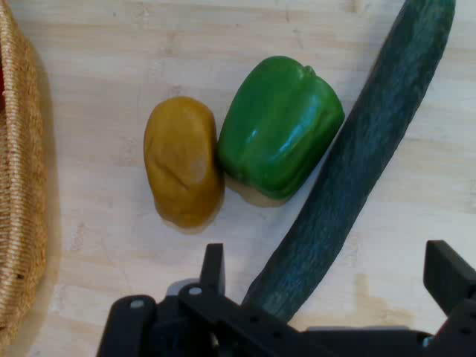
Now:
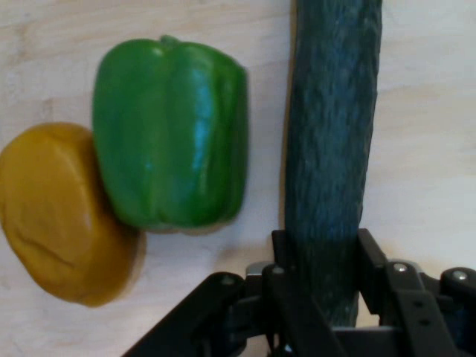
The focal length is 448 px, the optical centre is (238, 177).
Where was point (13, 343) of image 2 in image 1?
[103, 249]
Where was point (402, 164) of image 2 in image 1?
[416, 191]
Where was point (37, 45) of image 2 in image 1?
[180, 48]
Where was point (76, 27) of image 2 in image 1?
[211, 43]
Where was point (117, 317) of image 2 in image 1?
[184, 248]
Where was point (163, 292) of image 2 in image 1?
[221, 238]
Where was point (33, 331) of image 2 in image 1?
[120, 243]
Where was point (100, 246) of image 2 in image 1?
[206, 181]
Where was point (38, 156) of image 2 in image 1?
[183, 114]
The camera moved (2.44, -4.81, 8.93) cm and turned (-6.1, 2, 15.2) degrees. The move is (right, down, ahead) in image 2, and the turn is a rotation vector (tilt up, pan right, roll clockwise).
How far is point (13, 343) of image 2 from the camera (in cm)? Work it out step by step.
In image 1: (103, 249)
Lens distortion: small
Without the rotation = (103, 249) rotated by (6.1, -2, -15.2) degrees = (105, 236)
Shift in y = 236 - 343 = -107 px
Pixels from centre = 236 - 177 = 59 px
Depth = (focal length × move down - pixels from centre × move ahead) / shift = (448 × (-4.81) - 59 × 8.93) / (-107) = (-2154.88 - 526.87) / (-107) = -2681.75 / (-107) = 25.1 cm
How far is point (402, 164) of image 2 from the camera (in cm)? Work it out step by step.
In image 1: (416, 191)
Lens distortion: small
Without the rotation = (416, 191) rotated by (6.1, -2, -15.2) degrees = (391, 99)
Shift in y = 99 - 164 = -65 px
Pixels from centre = 99 - 177 = -78 px
Depth = (focal length × move down - pixels from centre × move ahead) / shift = (448 × (-4.81) - (-78) × 8.93) / (-65) = (-2154.88 - (-696.54)) / (-65) = -1458.34 / (-65) = 22.4 cm
